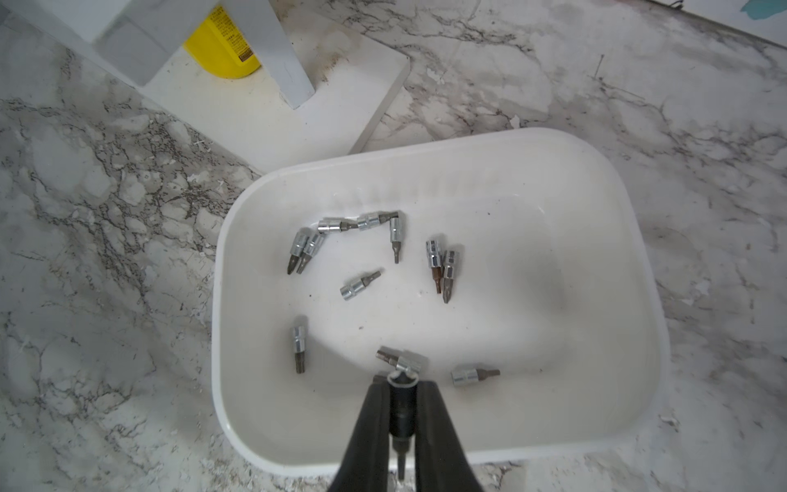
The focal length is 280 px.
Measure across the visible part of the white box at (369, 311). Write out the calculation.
Actual span ~ 24.7 cm
Endpoints: (212, 329), (653, 280)
Span in pixels = sqrt((653 - 212)**2 + (329 - 280)**2) = 444 px
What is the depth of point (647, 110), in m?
0.232
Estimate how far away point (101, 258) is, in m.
0.248
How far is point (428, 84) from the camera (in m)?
0.255
